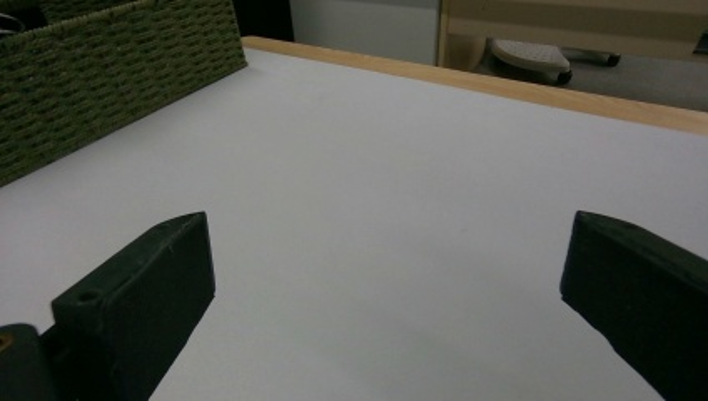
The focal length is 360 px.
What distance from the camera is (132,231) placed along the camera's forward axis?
0.982ft

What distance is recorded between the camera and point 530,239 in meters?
0.26

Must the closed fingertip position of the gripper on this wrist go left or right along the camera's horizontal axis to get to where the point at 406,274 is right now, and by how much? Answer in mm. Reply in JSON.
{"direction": "right", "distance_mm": 27}

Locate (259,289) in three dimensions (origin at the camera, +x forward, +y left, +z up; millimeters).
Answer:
(246, 63, -61)

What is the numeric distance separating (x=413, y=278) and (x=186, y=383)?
14.9 cm

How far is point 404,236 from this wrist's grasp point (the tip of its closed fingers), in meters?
0.16

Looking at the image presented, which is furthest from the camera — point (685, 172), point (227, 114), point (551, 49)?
point (551, 49)

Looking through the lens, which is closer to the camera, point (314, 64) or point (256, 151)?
point (256, 151)

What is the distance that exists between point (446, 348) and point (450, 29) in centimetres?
149.6

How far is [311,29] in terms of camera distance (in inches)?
70.34

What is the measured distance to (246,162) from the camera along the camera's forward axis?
36.1 centimetres

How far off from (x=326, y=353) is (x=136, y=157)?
30.8 cm

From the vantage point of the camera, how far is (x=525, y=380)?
7.44 inches

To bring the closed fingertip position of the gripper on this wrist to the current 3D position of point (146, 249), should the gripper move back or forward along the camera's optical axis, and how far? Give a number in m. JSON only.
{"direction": "back", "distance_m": 0.041}

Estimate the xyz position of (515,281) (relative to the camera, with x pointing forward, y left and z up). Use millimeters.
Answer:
(234, -105, -53)

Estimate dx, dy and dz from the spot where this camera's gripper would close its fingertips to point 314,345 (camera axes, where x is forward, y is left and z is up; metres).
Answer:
(0.101, 0.031, -0.079)

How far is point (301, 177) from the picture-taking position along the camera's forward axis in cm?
33.5

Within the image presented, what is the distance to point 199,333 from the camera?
224 millimetres

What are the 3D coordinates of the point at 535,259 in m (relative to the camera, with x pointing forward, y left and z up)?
(0.245, -0.123, -0.041)

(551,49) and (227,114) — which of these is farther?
(551,49)

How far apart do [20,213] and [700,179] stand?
1.914ft

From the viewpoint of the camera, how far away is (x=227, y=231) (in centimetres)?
29.0

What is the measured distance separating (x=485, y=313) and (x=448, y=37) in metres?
1.48

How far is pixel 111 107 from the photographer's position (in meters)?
0.42

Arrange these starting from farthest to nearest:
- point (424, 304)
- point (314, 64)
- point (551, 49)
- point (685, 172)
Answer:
point (551, 49) > point (314, 64) > point (685, 172) > point (424, 304)

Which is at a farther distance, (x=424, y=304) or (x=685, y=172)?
(x=685, y=172)

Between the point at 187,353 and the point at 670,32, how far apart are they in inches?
57.62
